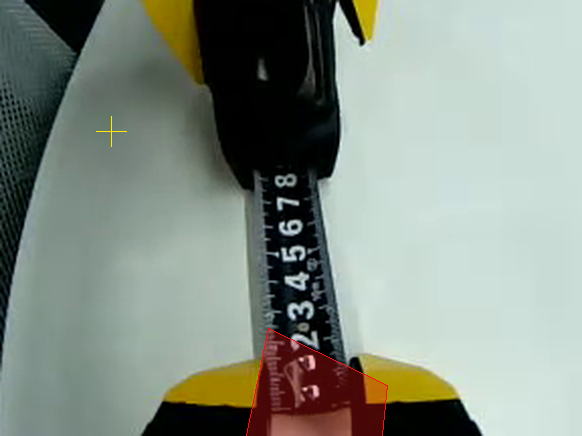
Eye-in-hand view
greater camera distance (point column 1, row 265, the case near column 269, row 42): point column 1, row 265
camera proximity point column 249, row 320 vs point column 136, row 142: point column 249, row 320
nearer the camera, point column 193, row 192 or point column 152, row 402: point column 152, row 402
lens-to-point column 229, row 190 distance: 17.0 cm
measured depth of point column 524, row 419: 11.4 cm
